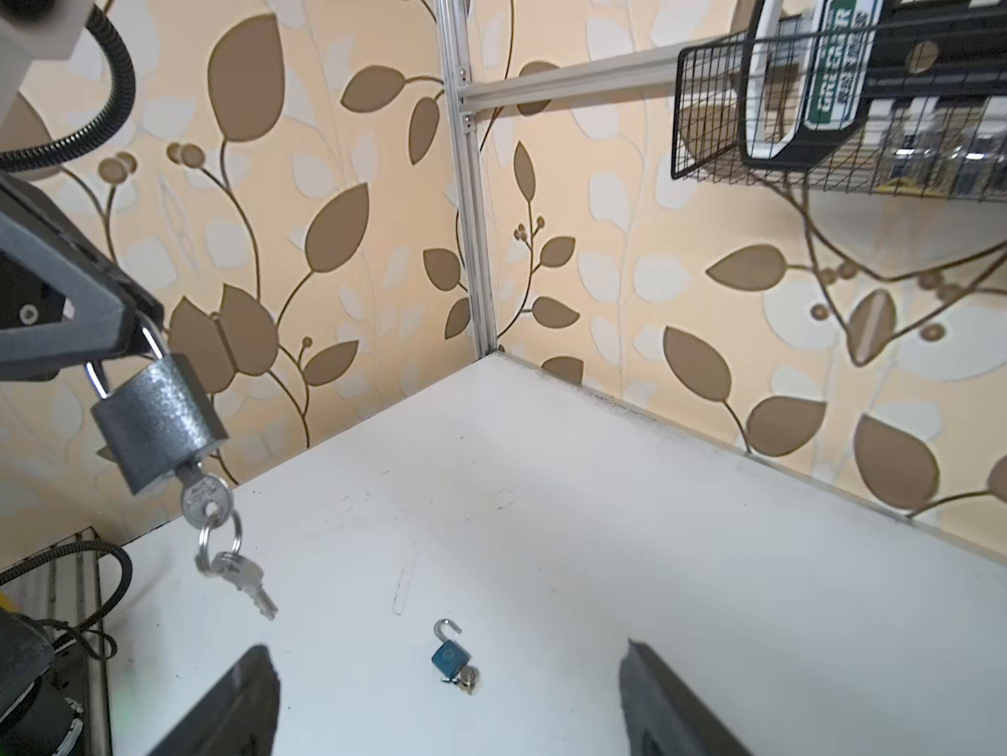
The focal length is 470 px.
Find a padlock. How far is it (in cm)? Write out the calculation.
Pixel: (158, 420)
Edges: (99, 428), (195, 375)
Apparent size = sqrt((195 - 99)^2 + (428 - 375)^2) = 110 px
True size: about 3.1 cm
Distance = focal length * true size / apparent size = 470 * 3.1 / 110 = 13.2 cm
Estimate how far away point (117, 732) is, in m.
0.421
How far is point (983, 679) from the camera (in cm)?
35.6
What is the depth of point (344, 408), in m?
0.852
